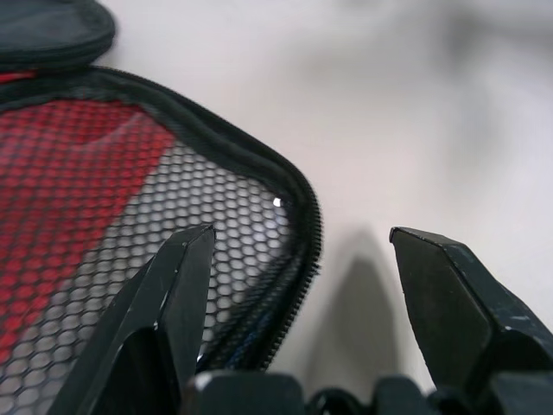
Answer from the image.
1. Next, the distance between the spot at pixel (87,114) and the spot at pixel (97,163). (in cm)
2.7cm
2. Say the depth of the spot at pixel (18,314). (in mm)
88mm
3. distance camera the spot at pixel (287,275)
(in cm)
10.8cm
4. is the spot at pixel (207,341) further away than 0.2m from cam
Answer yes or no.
no
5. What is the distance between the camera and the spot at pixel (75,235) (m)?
0.108m
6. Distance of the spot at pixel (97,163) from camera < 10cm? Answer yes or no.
no
